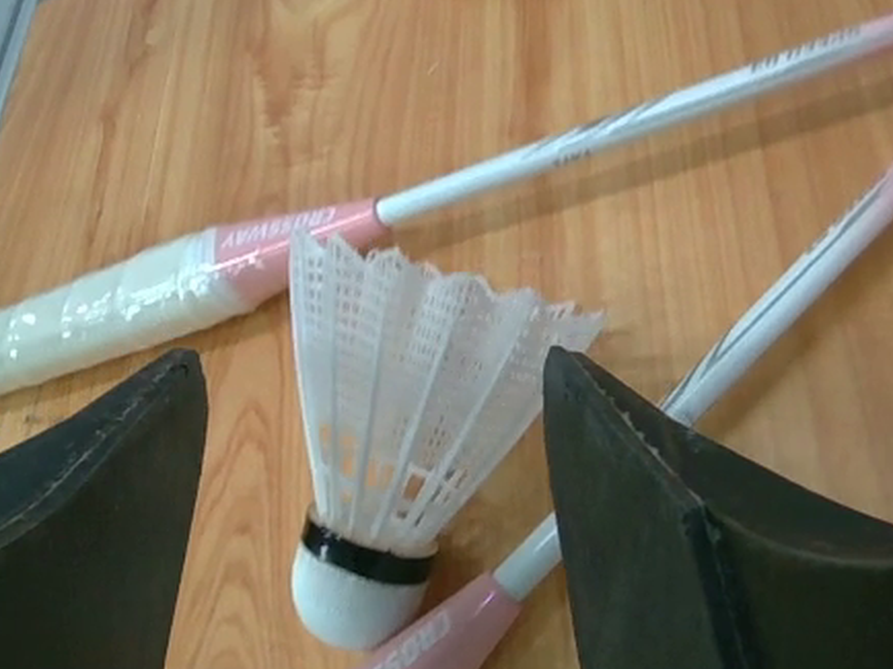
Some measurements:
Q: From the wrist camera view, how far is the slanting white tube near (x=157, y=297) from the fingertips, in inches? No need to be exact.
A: 4 inches
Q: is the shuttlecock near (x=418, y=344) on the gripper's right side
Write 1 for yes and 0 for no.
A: 1
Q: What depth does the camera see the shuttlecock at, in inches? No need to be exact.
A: 6 inches
